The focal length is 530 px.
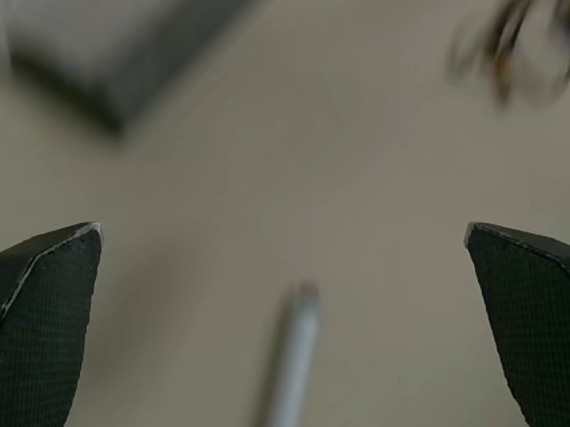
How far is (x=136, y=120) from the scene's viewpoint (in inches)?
8.34

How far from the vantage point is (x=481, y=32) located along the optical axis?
28.9 centimetres

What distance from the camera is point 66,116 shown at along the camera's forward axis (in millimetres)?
206

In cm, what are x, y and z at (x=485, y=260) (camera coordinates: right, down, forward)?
(3.7, 0.9, 10.1)

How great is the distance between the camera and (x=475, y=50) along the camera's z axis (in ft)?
0.923

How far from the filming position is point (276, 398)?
0.583 ft

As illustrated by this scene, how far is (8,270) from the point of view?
0.069 m

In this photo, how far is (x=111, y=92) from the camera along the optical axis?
0.214 metres

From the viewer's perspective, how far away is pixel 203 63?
0.235 m

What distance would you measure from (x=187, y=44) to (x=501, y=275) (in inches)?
7.37

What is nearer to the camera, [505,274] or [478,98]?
[505,274]

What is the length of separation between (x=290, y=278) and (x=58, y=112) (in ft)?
0.377

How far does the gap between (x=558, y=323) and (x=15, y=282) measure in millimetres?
74

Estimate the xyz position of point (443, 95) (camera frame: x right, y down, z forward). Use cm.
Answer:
(7.7, -5.8, 26.2)

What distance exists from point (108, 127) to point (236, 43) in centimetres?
7.7

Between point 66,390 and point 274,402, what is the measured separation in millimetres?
109

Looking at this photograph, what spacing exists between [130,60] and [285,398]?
0.154 metres

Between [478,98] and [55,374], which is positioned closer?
[55,374]

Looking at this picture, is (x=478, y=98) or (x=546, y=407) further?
(x=478, y=98)

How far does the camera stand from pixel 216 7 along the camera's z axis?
0.253 m

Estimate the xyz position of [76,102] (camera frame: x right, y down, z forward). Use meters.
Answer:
(-0.085, -0.046, 0.208)
